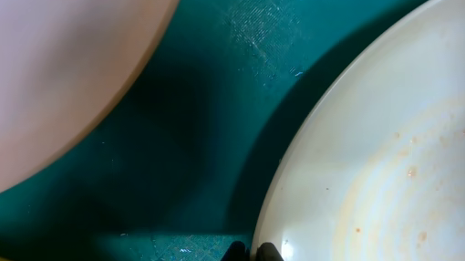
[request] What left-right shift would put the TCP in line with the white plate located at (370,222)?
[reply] 4.6 centimeters to the right
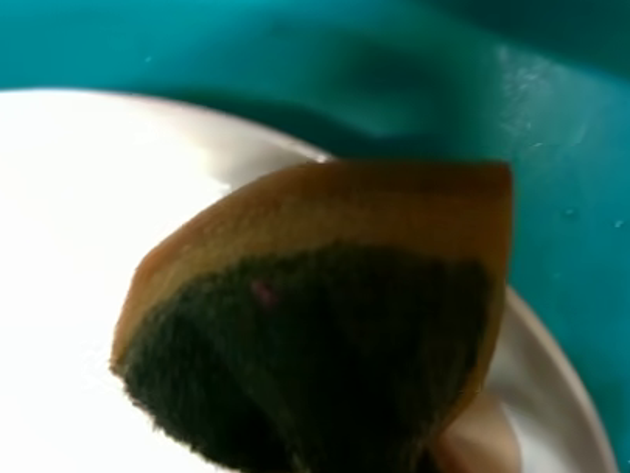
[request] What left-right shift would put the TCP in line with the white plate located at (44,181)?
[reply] 6.1 centimeters to the left
